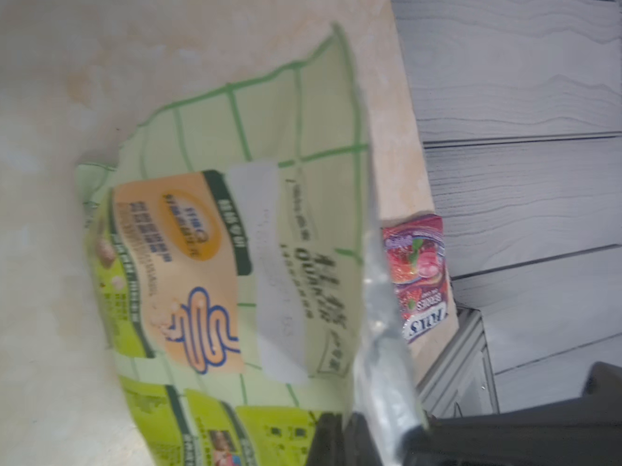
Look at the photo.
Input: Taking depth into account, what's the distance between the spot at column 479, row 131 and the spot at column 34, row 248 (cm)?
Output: 48 cm
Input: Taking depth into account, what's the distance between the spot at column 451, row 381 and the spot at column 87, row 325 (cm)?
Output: 46 cm
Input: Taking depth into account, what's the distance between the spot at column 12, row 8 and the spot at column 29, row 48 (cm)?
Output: 2 cm
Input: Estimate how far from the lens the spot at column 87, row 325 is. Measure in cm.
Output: 21 cm
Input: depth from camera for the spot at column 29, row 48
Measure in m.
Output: 0.19 m
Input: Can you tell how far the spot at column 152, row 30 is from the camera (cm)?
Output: 23 cm
